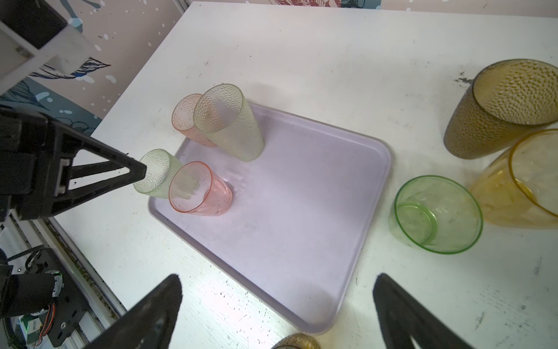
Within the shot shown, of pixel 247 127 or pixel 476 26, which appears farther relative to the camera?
pixel 476 26

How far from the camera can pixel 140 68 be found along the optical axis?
2.137ft

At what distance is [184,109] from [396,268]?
0.412 m

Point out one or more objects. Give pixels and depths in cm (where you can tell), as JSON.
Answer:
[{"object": "lavender tray", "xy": [287, 217], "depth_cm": 30.8}, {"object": "bright green glass", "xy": [434, 214]}, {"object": "tray floor", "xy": [301, 196], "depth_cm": 31.4}]

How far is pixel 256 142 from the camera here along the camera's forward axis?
329mm

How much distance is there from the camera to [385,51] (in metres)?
0.369

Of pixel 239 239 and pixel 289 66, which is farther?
pixel 289 66

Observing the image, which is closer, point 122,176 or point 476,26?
point 122,176

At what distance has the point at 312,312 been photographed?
0.255 meters

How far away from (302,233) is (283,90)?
0.269m

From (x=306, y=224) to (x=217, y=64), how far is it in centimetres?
43.3

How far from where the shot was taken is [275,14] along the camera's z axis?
0.504 meters

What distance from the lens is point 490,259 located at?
22.8 cm

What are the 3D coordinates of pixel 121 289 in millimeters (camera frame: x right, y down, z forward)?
(-281, 198, 349)

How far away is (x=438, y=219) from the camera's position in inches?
9.83

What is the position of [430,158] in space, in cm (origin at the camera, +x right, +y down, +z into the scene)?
(22.1, -1.8, 28.4)

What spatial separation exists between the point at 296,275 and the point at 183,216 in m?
0.226

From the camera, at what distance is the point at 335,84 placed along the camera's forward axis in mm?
375
